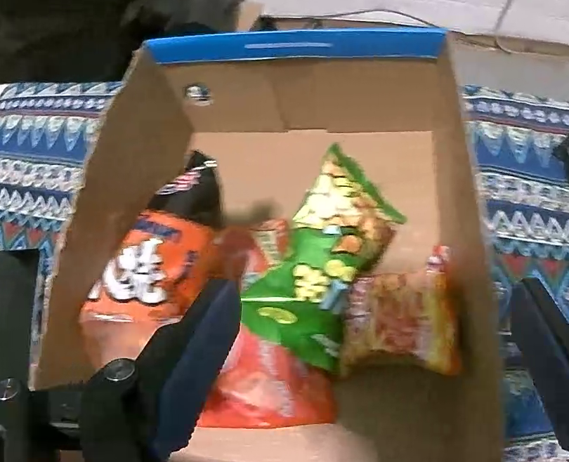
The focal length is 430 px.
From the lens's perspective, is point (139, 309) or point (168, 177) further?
point (168, 177)

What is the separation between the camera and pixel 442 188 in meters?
0.30

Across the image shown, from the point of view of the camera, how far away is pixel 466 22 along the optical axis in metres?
0.82

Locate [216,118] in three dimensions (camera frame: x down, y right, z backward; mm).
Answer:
(-96, -61, -366)

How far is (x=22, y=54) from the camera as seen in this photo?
0.48 meters

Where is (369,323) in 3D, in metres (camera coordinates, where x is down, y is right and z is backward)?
(0.056, 0.049, -0.252)

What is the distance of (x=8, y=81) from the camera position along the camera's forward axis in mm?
490

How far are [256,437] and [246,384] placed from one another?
2.09 inches

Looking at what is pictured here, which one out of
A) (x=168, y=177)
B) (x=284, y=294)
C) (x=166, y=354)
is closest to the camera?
(x=166, y=354)

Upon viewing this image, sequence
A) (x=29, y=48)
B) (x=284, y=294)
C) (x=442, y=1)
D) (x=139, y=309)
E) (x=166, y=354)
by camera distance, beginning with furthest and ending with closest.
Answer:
(x=442, y=1) → (x=29, y=48) → (x=284, y=294) → (x=139, y=309) → (x=166, y=354)

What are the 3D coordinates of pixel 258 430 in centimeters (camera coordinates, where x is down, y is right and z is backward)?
(13.9, -2.4, -27.9)

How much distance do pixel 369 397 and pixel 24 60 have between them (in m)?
0.59

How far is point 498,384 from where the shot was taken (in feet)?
0.53

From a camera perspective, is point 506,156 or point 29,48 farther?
point 29,48

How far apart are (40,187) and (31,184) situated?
0.043 feet

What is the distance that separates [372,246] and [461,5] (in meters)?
0.78

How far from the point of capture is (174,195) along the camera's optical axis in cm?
23.7

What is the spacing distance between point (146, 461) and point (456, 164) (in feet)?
0.77

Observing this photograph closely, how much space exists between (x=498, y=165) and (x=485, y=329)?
0.18 metres

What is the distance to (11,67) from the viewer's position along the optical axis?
0.48 m

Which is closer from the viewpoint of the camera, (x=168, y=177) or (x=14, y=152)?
(x=168, y=177)

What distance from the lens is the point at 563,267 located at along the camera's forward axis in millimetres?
281

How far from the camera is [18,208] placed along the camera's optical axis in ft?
1.27
